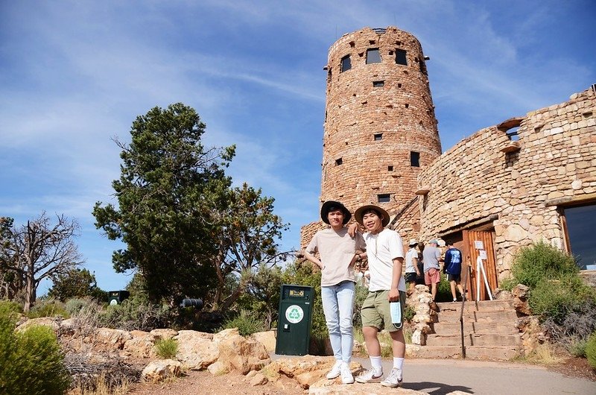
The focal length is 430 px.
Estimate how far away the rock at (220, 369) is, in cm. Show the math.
Edges: (207, 370), (229, 365)
Actual size ≈ 33.7 cm
Apparent size = √((229 − 207)² + (370 − 365)²) = 23 px
Depth = focal length × actual size / apparent size = 430 × 33.7 / 23 = 630.0 cm
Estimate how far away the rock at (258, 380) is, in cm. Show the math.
Edges: (249, 381), (268, 378)
Actual size ≈ 25.2 cm
Apparent size = √((268 − 249)² + (381 − 378)²) = 19 px
Depth = focal length × actual size / apparent size = 430 × 25.2 / 19 = 570.3 cm
